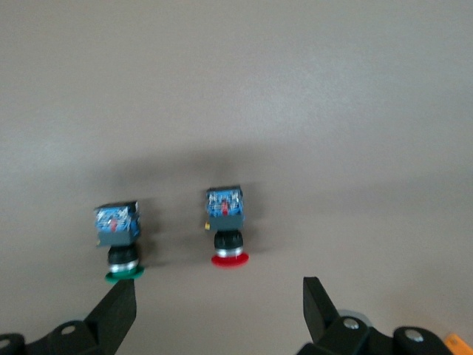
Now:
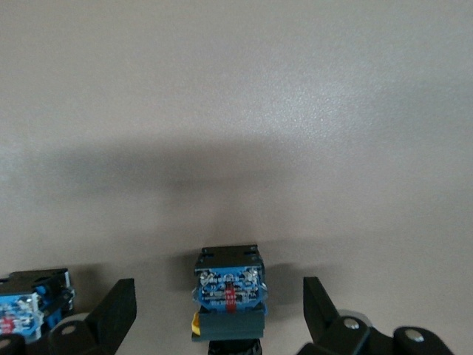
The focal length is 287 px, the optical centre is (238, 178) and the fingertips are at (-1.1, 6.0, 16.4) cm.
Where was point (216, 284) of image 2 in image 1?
[217, 201]
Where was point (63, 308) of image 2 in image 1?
[136, 221]
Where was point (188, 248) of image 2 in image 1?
[202, 187]
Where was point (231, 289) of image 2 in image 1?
[225, 203]
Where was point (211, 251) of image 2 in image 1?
[214, 187]
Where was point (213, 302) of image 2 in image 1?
[216, 210]
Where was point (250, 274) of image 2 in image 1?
[234, 194]
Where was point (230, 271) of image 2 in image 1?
[224, 193]
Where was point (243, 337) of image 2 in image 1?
[232, 229]
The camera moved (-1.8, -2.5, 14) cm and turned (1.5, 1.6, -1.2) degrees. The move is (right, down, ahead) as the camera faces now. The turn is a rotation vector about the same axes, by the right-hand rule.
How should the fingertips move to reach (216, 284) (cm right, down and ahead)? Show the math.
Same point in image 1: (217, 201)
Lens distortion: small
Without the rotation = (217, 201) rotated by (-1.5, -1.6, 1.2) degrees = (208, 208)
Parallax in y = 208 − 284 = -76 px
Pixels from centre = 208 − 178 = 30 px
Depth = (focal length × move down − pixels from centre × move ahead) / parallax = (287 × (-2.5) − 30 × 14) / (-76) = (-717.5 − 420) / (-76) = -1137.5 / (-76) = 15.0 cm
Right of the camera = (x − centre x) × depth / focal length = (216 − 238) × 15.0 / 287 = -1.1 cm
Down from the camera = (y − centre y) × depth / focal length = (284 − 178) × 15.0 / 287 = 5.5 cm
From the fingertips = (right, down, depth) − fingertips = (-1.1, 5.5, 15.0) − (-1.1, 6.0, 16.4) = (0.0, -0.5, -1.4) cm
Is that point where the fingertips would close? yes
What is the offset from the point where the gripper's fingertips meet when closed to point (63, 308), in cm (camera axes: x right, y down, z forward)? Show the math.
Same point in image 1: (136, 221)
Lens distortion: small
Without the rotation = (136, 221) rotated by (-1.5, -1.6, 1.2) degrees = (125, 227)
Parallax in y = 227 − 308 = -81 px
Pixels from centre = 227 − 178 = 49 px
Depth = (focal length × move down − pixels from centre × move ahead) / parallax = (287 × (-2.5) − 49 × 14) / (-81) = (-717.5 − 686) / (-81) = -1403.5 / (-81) = 17.3 cm
Right of the camera ≈ -10.7 cm
Down from the camera ≈ 7.9 cm
From the fingertips = (right, down, depth) − fingertips = (-10.7, 7.9, 17.3) − (-1.1, 6.0, 16.4) = (-9.6, 1.9, 0.9) cm
Is that point where the fingertips would close? no
